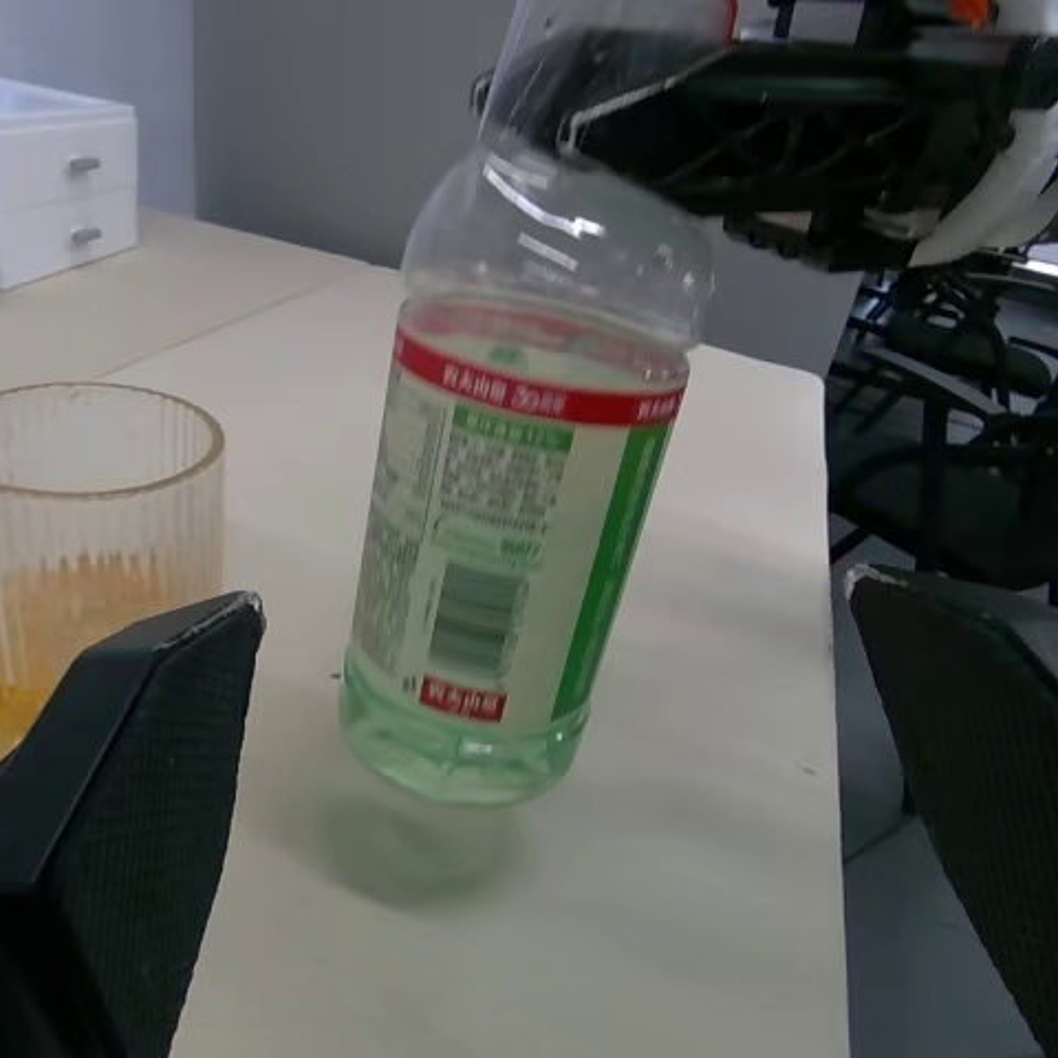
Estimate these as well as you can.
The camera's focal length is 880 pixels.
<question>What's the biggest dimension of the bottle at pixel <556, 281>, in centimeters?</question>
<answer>14 cm</answer>
